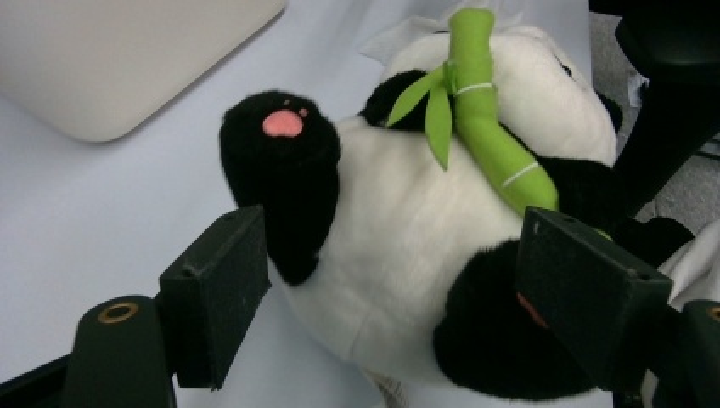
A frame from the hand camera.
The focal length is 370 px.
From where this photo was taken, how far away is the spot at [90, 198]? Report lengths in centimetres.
Somewhere near 26.3 centimetres.

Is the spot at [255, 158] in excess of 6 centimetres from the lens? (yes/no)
Yes

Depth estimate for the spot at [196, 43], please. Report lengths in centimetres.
The camera is 29.5 centimetres from the spot at [196, 43].

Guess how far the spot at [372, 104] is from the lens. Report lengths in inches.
I'd say 6.8 inches.

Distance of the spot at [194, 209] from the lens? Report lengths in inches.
The depth is 10.2 inches.

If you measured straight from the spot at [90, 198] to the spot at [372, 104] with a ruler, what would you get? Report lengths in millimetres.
It's about 223 millimetres.

